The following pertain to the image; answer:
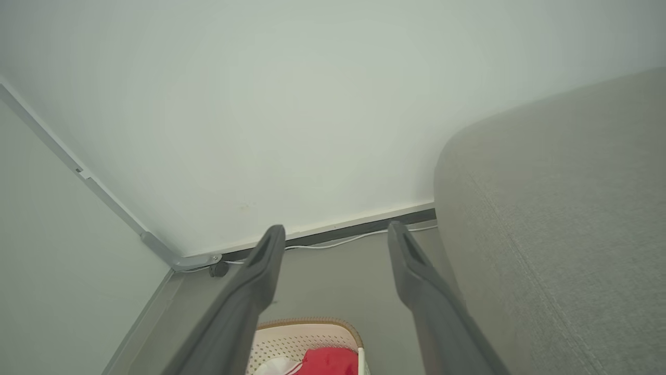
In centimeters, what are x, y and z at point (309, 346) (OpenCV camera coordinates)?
(-4.8, 29.4, 53.7)

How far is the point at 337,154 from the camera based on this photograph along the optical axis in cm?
68.8

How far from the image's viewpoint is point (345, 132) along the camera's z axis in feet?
2.123

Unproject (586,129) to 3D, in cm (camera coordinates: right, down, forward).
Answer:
(31.4, -9.6, 30.2)

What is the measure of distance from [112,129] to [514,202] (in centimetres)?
91.5

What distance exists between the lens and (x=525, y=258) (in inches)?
9.65

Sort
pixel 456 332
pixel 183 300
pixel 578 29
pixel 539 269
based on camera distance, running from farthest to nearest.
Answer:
1. pixel 183 300
2. pixel 578 29
3. pixel 539 269
4. pixel 456 332

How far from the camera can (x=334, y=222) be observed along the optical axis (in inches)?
33.22

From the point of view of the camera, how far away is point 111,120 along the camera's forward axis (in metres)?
0.659

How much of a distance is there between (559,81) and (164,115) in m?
0.931

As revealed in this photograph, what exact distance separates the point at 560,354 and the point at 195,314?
0.930 meters

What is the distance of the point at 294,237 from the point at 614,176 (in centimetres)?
77.1

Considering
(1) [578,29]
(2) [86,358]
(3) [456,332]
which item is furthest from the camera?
(2) [86,358]

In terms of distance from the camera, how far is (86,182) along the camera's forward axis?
2.453 feet

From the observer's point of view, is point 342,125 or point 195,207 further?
point 195,207

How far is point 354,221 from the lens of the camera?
824mm

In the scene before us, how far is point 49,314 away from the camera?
59.8 centimetres

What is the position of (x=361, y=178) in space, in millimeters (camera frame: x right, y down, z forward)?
(85, -82, 732)

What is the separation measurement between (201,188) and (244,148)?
0.718 feet

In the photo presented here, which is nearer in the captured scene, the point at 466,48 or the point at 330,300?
the point at 466,48

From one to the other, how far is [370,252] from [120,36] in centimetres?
80.8

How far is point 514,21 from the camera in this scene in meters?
0.474
